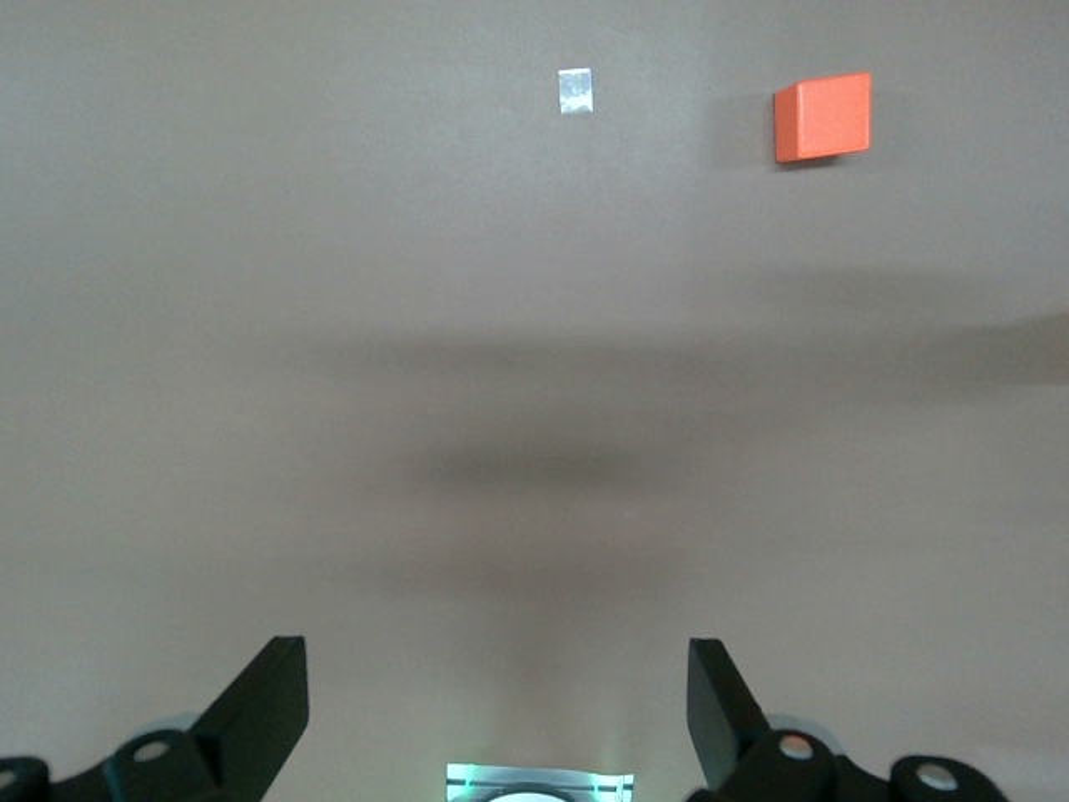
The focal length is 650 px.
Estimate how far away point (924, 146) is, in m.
0.487
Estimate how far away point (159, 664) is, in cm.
64.0
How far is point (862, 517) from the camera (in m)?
0.578
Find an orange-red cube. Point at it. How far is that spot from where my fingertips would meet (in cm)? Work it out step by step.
Where the fingertips would meet: at (499, 653), depth ≈ 16.4 cm
Orange-red cube: at (822, 112), depth ≈ 44.1 cm
Ahead = object depth - fingertip depth = 44.1 - 16.4 = 27.7 cm
Right of the fingertips ≈ 20.5 cm
Down from the fingertips ≈ -26.5 cm
Distance = √(ahead² + right² + down²) = √(27.7² + 20.5² + (-26.5)²) = 43.5 cm
